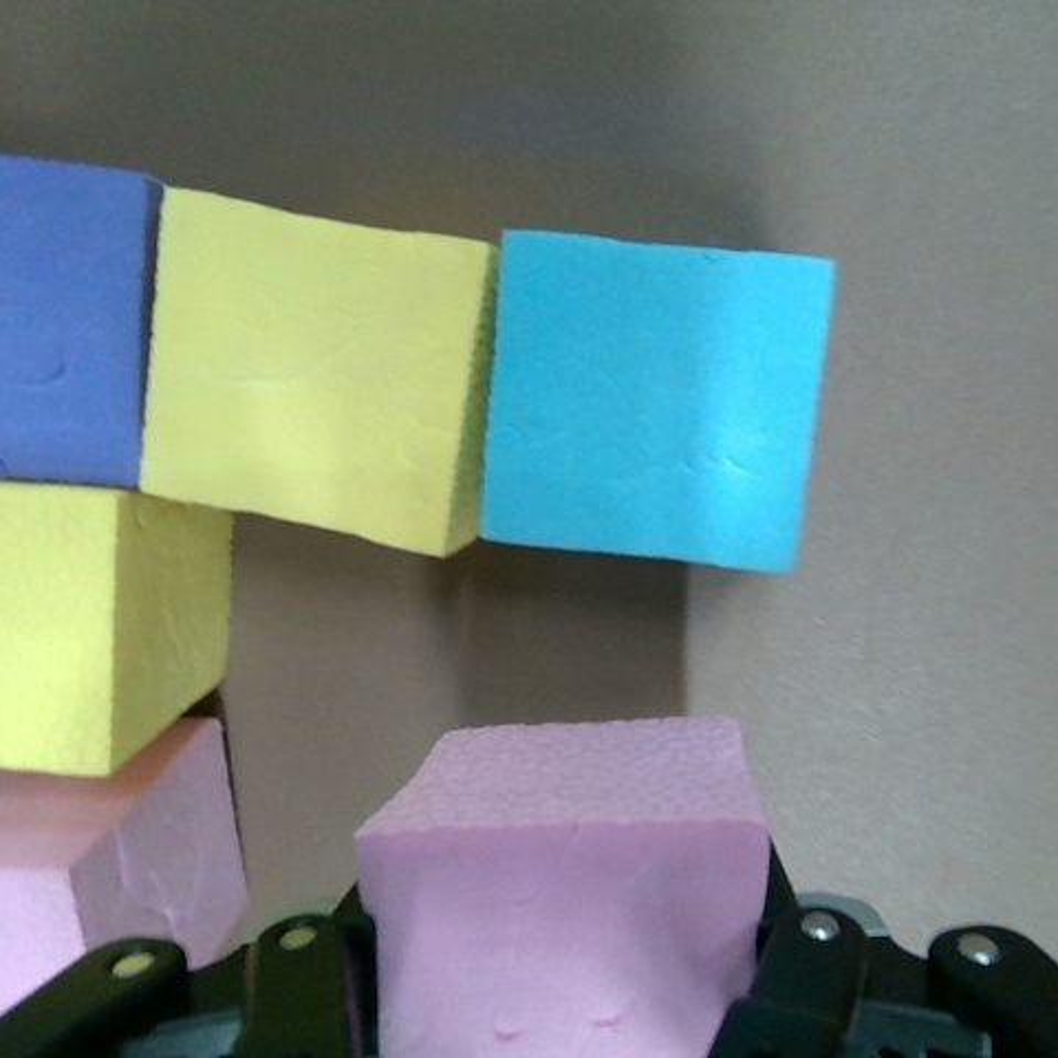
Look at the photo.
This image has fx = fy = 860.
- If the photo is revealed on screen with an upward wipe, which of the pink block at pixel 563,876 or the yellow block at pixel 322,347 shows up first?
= the pink block
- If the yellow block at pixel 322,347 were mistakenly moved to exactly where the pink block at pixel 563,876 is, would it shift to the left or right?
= right
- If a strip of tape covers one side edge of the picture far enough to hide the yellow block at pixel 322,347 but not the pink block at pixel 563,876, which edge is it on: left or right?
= left
